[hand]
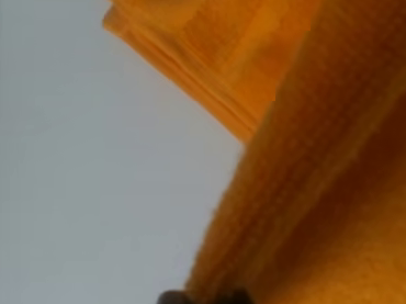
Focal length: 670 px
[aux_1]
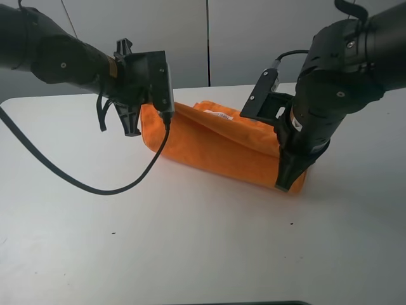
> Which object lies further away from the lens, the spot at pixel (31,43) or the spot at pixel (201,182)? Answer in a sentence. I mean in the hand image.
The more distant is the spot at pixel (31,43).
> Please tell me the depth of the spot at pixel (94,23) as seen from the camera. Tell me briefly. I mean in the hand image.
33.9 cm.
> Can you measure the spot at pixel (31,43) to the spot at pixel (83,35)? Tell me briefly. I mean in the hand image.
Best guess: 4.9 cm.
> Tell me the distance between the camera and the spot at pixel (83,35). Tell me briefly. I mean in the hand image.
Roughly 34.4 cm.
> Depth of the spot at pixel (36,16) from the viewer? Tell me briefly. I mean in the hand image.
Somewhere near 37.2 cm.
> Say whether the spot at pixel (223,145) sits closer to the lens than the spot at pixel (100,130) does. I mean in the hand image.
yep
